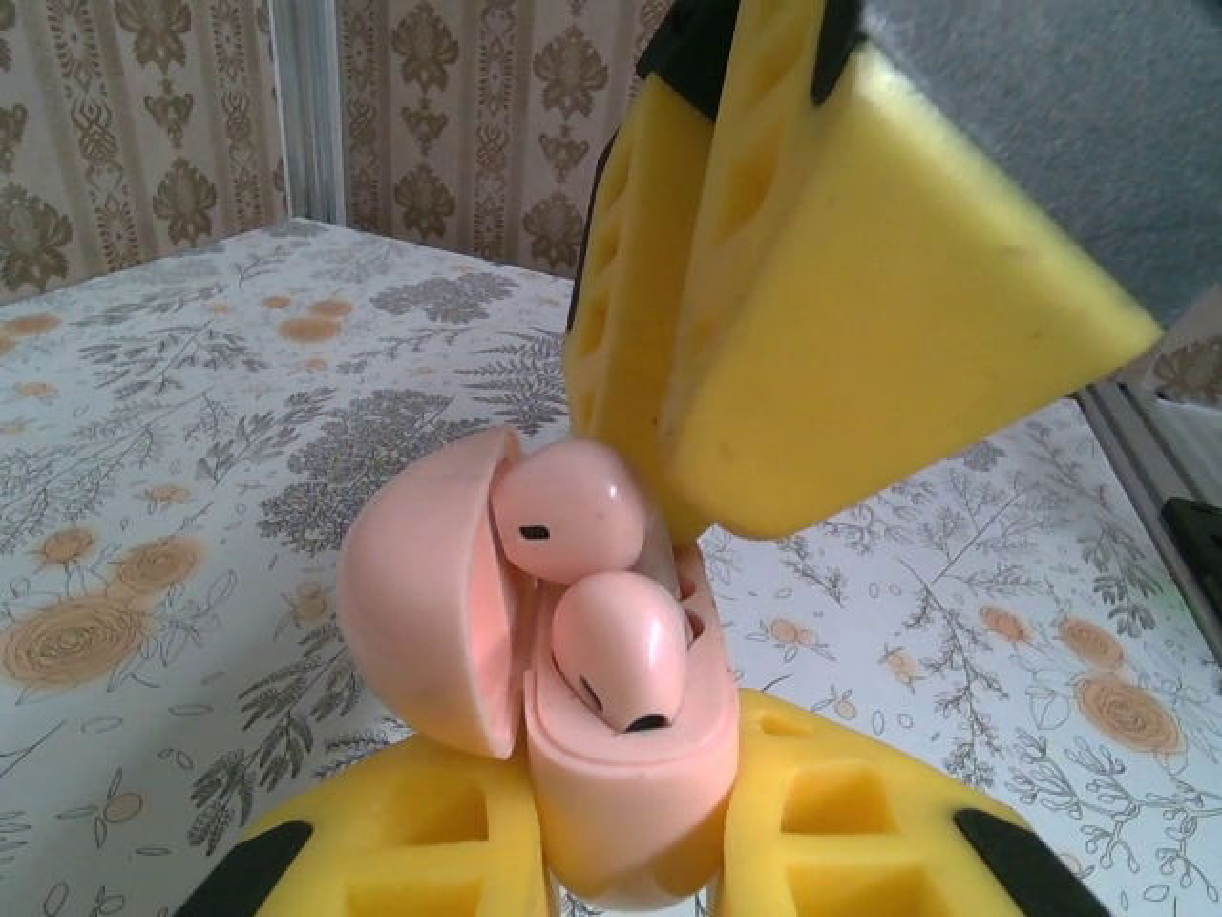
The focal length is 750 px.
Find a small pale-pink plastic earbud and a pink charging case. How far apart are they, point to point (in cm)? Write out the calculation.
Small pale-pink plastic earbud: at (617, 621), depth ≈ 6.5 cm
Pink charging case: at (447, 629), depth ≈ 5.9 cm
Offset in the image plane ≈ 1.4 cm
Depth offset = 6.5 - 5.9 = 0.6 cm
Total distance = sqrt(offset in the image plane^2 + depth offset^2) = sqrt(1.4^2 + 0.6^2) = 1.5 cm
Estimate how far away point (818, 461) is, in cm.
6.7
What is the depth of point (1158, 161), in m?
0.061
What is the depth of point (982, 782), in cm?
25.9
